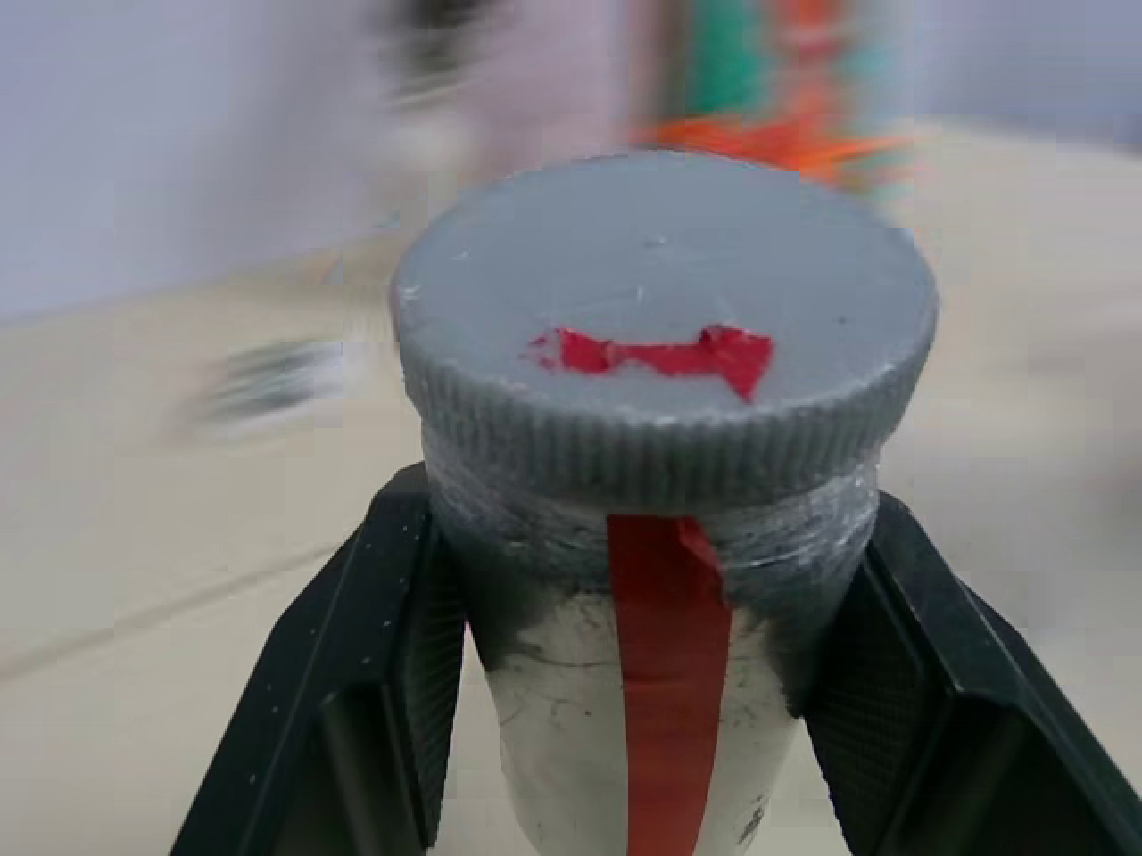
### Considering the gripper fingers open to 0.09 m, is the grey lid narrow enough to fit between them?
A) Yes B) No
A)

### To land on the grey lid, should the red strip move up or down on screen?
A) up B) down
A)

